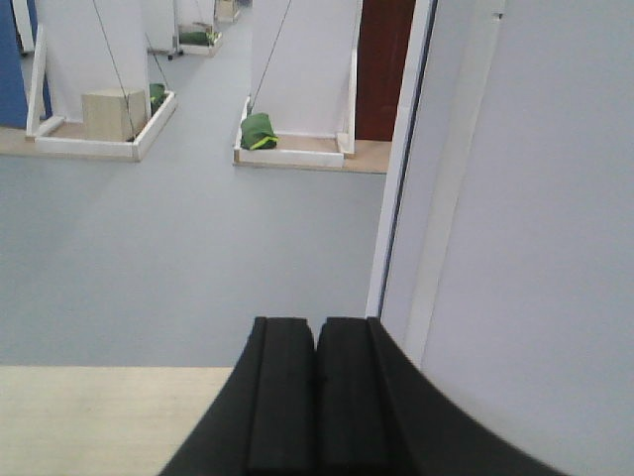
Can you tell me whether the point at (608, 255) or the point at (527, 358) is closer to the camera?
point at (608, 255)
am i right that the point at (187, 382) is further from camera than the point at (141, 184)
no
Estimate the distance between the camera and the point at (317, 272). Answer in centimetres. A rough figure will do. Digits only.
183
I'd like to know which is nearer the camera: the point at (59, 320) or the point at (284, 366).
point at (284, 366)
